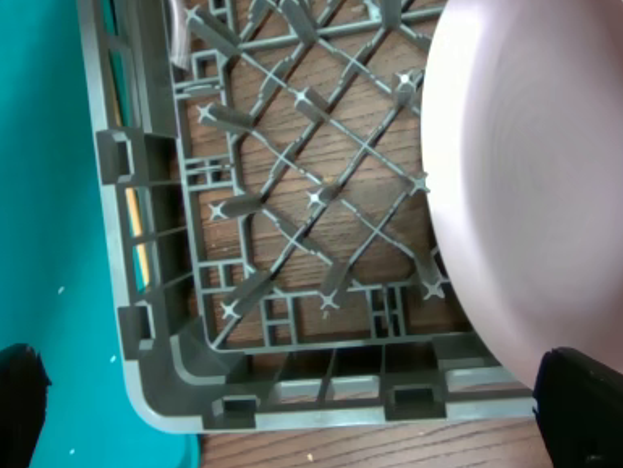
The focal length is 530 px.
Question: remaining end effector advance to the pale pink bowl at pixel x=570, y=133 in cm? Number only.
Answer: 13.3

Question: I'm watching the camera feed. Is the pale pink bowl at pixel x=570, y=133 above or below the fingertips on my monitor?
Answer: above

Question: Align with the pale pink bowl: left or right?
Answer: right

